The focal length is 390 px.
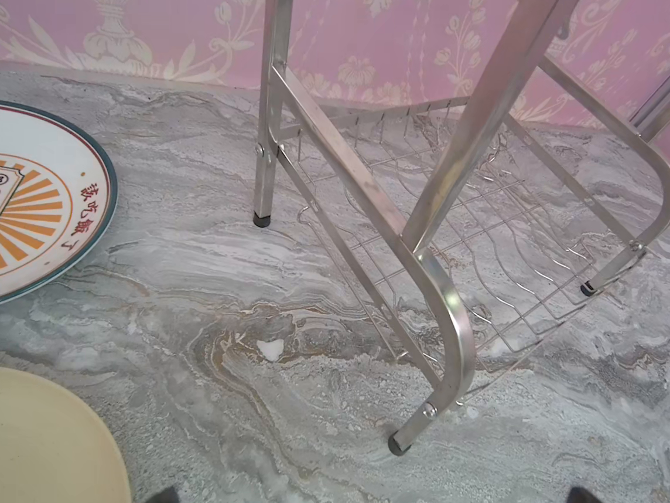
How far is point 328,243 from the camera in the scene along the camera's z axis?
1.306 feet

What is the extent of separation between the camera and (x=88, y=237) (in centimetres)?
31.8

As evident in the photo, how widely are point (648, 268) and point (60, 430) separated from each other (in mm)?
653

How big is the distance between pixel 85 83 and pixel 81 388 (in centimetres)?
31.7

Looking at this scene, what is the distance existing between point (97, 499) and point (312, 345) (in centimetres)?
16.4

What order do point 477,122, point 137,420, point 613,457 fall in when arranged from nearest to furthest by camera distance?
point 477,122, point 137,420, point 613,457

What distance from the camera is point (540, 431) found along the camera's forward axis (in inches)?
12.73

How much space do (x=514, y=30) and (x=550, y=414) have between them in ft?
1.060

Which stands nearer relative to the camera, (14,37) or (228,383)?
(228,383)

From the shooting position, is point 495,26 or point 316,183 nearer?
point 316,183

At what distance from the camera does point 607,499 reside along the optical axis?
29.8 centimetres

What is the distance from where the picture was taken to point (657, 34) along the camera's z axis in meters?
0.615

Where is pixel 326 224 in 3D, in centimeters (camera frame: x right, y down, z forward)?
(-0.5, -1.7, 30.1)

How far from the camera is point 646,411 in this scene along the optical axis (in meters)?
0.361

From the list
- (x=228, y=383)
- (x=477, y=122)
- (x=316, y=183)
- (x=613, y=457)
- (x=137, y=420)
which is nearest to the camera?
(x=477, y=122)

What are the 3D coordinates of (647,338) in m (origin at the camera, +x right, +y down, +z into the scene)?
(0.367, 0.095, 0.422)

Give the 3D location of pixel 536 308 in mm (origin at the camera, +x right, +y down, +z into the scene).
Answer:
(221, 59, 406)

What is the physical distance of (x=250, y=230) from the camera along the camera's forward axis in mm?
386

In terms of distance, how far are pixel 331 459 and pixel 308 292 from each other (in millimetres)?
136

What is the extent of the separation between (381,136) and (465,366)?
0.387m

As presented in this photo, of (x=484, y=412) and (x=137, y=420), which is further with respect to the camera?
(x=484, y=412)

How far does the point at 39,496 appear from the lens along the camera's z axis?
231 mm

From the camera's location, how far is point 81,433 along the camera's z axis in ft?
0.783
